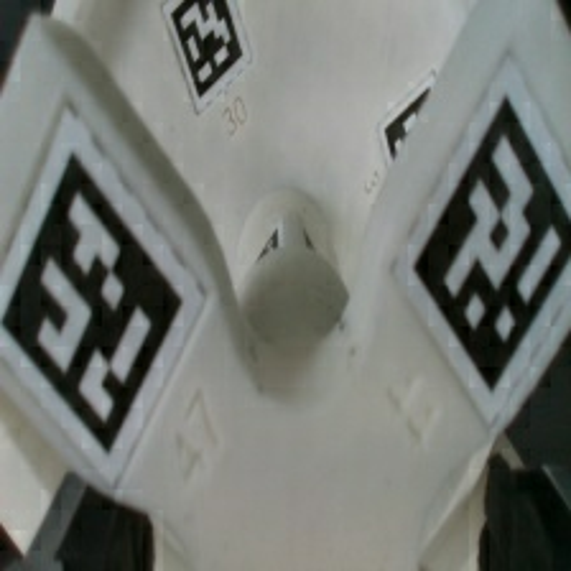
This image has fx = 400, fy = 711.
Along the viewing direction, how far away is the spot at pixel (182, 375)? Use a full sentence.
The range from the camera to the spot at pixel (182, 375) is 2.6 in.
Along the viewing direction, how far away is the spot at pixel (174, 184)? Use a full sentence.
The range from the camera to the spot at pixel (174, 184) is 2.5 in.
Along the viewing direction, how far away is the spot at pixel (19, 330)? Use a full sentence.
The range from the camera to the spot at pixel (19, 330) is 2.4 in.
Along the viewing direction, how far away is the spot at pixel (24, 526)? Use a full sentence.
The range from the camera to the spot at pixel (24, 526) is 6.3 in.
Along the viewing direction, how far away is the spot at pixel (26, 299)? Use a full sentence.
The range from the camera to the spot at pixel (26, 299) is 2.4 in.
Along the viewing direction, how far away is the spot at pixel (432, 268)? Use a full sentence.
The range from the camera to the spot at pixel (432, 268) is 2.5 in.
